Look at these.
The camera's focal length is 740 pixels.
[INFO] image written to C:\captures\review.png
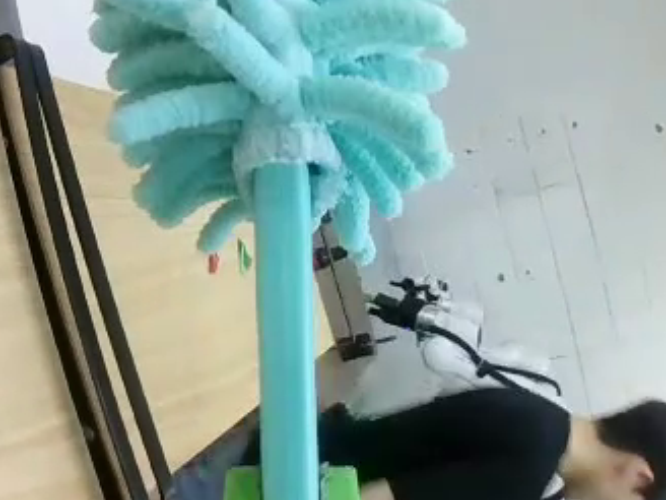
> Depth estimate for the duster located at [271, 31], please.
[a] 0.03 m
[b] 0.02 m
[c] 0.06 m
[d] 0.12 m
d
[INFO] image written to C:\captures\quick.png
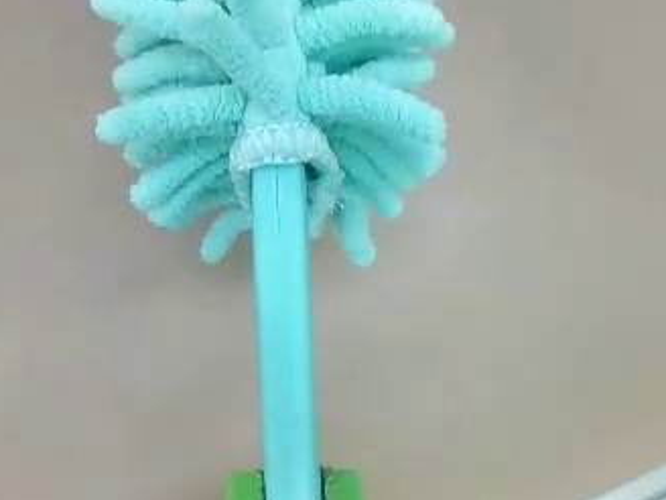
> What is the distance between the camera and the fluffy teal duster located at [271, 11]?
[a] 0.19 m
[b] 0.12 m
b
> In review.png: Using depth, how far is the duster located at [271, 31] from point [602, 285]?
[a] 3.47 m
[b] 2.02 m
a
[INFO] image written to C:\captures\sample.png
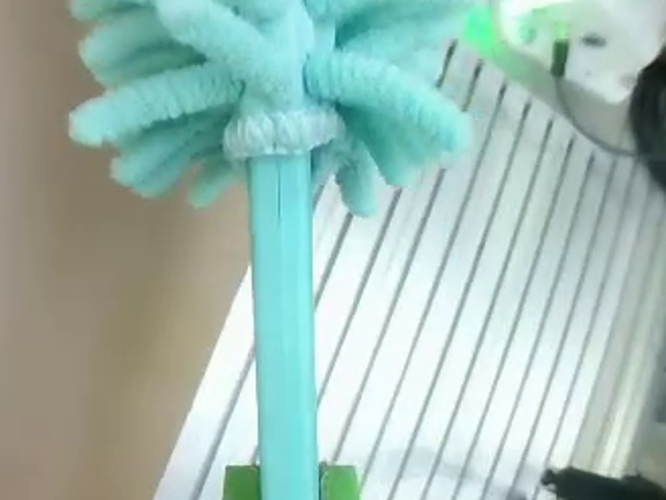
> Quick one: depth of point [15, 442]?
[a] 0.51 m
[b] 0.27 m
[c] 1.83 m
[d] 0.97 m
b
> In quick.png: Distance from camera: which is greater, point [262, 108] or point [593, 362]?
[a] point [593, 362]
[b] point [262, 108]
a
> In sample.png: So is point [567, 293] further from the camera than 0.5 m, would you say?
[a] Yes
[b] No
a
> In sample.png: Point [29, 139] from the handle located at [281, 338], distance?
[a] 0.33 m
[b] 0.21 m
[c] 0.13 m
b
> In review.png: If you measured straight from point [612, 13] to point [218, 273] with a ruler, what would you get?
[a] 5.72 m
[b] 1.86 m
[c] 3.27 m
c
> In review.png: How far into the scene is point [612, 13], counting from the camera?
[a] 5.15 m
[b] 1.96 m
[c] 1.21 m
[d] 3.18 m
d
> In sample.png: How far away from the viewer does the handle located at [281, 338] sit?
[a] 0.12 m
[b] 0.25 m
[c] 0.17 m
a
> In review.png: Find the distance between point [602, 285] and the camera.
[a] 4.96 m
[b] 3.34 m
b
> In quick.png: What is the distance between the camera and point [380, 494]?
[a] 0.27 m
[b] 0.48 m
a
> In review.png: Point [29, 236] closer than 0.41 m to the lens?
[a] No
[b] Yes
b
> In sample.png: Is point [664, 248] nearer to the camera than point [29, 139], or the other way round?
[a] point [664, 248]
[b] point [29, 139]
b
